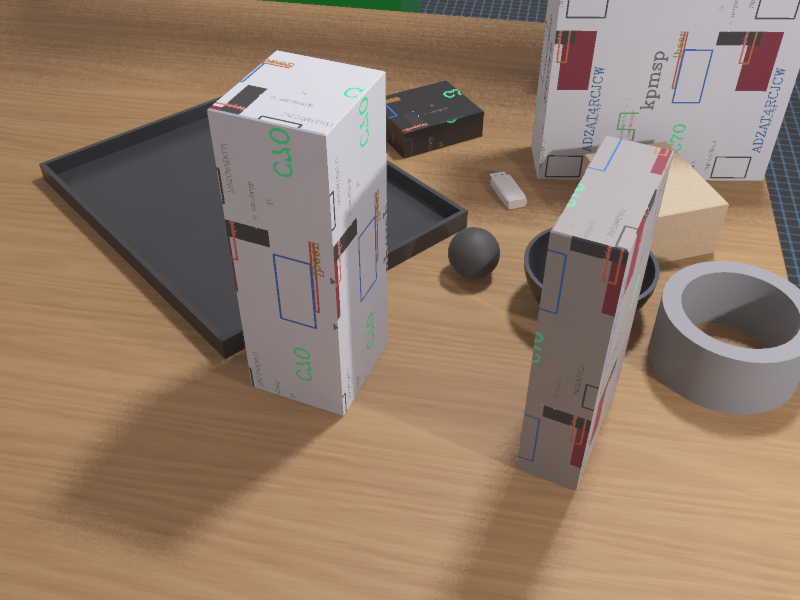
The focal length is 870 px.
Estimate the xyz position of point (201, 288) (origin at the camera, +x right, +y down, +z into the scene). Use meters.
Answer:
(-0.150, -0.009, 0.658)

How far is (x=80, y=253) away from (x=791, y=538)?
21.53 inches

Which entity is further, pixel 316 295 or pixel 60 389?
pixel 60 389

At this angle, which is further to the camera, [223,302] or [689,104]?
[689,104]

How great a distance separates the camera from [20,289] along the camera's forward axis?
0.66m

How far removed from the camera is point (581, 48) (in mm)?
692

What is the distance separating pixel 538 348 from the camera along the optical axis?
0.46 m

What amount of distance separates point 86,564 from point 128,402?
0.396 ft

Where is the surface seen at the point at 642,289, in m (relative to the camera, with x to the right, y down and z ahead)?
(0.176, -0.008, 0.630)

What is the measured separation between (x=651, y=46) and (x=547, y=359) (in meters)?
0.35

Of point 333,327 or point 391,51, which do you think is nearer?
point 333,327

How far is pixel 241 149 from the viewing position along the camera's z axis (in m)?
0.46

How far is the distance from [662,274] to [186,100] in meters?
0.50

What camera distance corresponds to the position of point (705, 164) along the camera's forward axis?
30.01 inches

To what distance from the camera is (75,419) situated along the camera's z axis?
0.56 m

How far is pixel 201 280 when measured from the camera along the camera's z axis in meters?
0.67

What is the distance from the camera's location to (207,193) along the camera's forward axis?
75.3cm

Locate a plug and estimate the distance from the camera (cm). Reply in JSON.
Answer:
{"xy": [508, 190], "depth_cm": 74.5}
